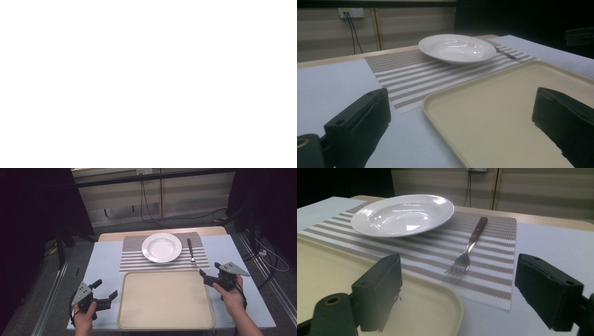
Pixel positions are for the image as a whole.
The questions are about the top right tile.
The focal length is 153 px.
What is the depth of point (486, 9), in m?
1.32
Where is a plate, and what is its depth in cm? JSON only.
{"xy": [456, 47], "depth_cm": 48.3}
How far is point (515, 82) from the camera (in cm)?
33.8
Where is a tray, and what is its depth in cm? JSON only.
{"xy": [493, 105], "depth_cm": 26.8}
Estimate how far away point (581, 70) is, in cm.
42.2
